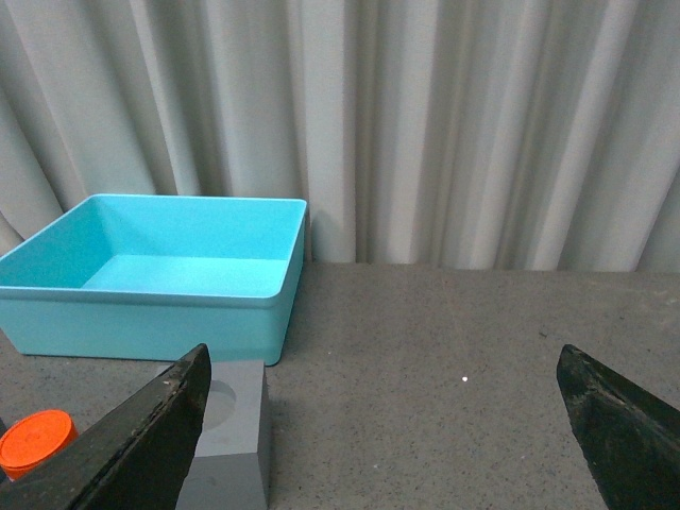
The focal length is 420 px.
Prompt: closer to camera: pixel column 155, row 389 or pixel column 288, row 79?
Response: pixel column 155, row 389

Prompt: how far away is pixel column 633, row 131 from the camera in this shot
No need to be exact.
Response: 553 mm

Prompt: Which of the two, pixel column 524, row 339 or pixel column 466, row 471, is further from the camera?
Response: pixel column 524, row 339

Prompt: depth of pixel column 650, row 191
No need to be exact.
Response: 567 mm

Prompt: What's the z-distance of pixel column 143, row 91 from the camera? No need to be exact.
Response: 561 mm

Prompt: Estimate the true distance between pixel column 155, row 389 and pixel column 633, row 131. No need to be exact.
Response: 662 mm

